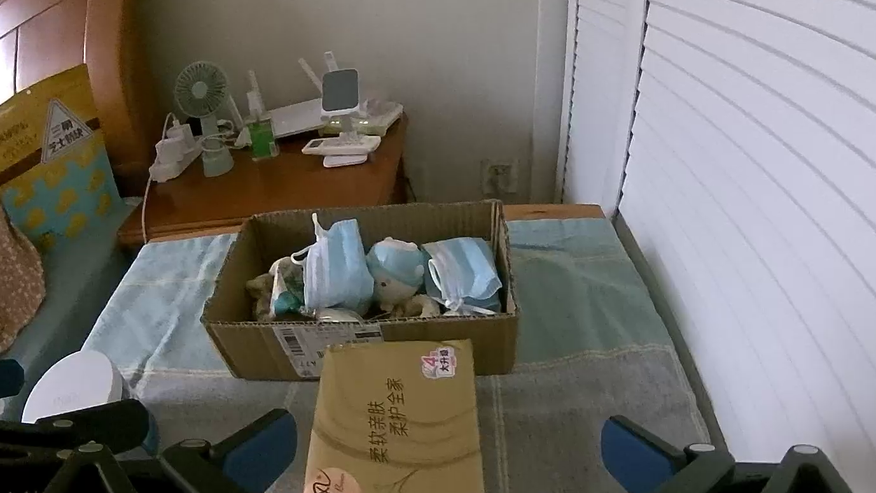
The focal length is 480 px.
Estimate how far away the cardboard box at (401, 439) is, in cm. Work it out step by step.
Physical size ≈ 9.3 cm
Edges: (310, 439), (479, 440)
Apparent size = √((479 − 310)² + (440 − 439)²) = 169 px
Depth = focal length × physical size / apparent size = 480 × 9.3 / 169 = 26.4 cm
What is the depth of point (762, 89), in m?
0.232
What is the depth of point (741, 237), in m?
0.283
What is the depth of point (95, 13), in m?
0.596
